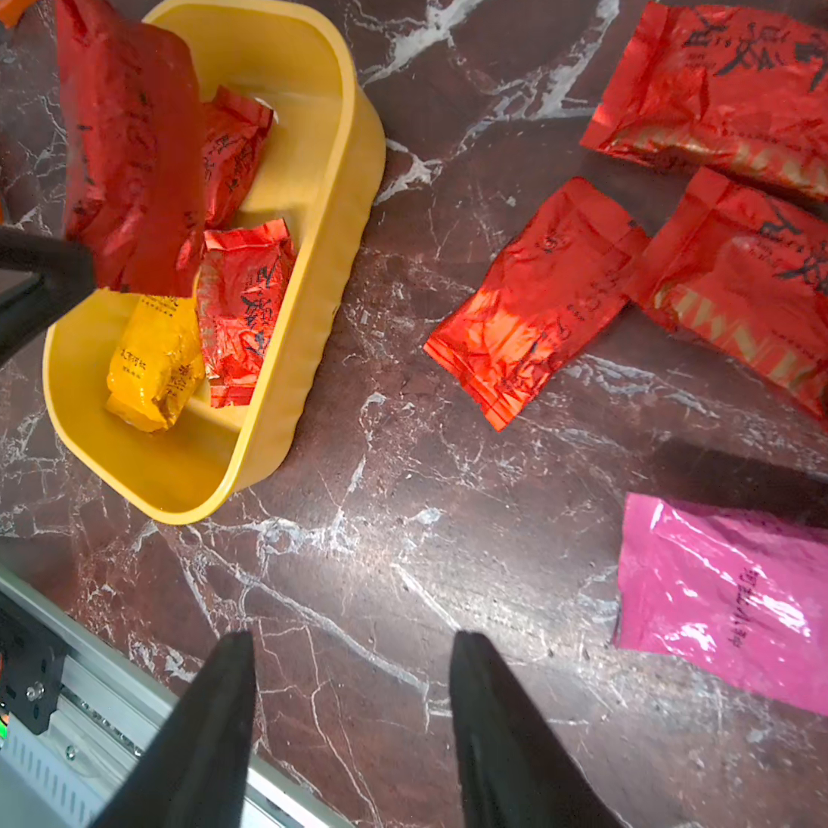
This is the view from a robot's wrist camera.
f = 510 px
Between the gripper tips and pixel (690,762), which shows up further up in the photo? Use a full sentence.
The gripper tips are further up in the photo.
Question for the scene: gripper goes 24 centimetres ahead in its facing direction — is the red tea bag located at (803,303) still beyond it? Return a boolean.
False
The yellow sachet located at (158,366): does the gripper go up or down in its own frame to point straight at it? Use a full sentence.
In the tool frame, the vertical direction toward the yellow sachet located at (158,366) is down.
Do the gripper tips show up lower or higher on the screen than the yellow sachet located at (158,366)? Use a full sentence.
The gripper tips are lower in the camera image.
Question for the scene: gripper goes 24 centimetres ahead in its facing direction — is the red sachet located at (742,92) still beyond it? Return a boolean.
False
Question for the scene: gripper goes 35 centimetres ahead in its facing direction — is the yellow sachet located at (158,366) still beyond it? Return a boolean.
False
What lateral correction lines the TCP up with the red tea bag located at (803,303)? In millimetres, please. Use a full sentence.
To line the gripper up with the red tea bag located at (803,303), it needs to move 157 millimetres right.
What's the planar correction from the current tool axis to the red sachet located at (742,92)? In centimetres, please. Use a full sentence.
To line the gripper up with the red sachet located at (742,92) in its own frame, it should move 13.9 centimetres right and 8.8 centimetres up.
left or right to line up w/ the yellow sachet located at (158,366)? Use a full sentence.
The yellow sachet located at (158,366) lies to the gripper's left.
